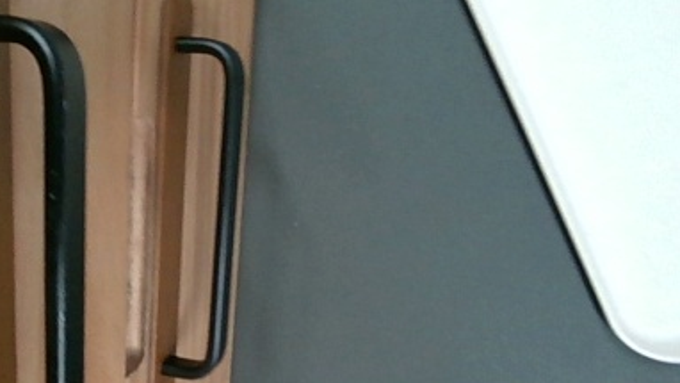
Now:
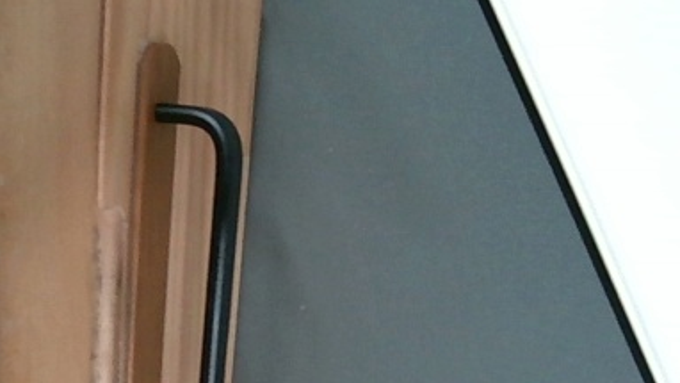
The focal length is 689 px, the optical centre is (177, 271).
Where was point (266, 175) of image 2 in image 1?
[263, 109]
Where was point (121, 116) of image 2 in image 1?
[150, 45]
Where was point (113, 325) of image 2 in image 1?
[143, 215]
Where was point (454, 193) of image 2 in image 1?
[422, 118]
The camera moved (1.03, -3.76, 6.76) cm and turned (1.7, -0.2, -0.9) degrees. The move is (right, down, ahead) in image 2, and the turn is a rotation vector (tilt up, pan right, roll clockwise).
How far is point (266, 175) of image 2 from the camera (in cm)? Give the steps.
In image 1: (263, 109)
Lens distortion: small
With the camera's turn undone = (263, 109) rotated by (-1.7, 0.2, 0.9) degrees = (267, 132)
Parallax in y = 132 - 175 = -43 px
Pixels from centre = 132 - 271 = -139 px
Depth = (focal length * move down - pixels from centre * move ahead) / parallax = (689 * (-3.76) - (-139) * 6.76) / (-43) = (-2590.64 - (-939.64)) / (-43) = -1651 / (-43) = 38.4 cm
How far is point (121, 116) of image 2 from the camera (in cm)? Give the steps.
In image 1: (150, 45)
Lens distortion: small
With the camera's turn undone = (150, 45) rotated by (-1.7, 0.2, 0.9) degrees = (156, 67)
Parallax in y = 67 - 116 = -49 px
Pixels from centre = 67 - 271 = -204 px
Depth = (focal length * move down - pixels from centre * move ahead) / parallax = (689 * (-3.76) - (-204) * 6.76) / (-49) = (-2590.64 - (-1379.04)) / (-49) = -1211.6 / (-49) = 24.7 cm
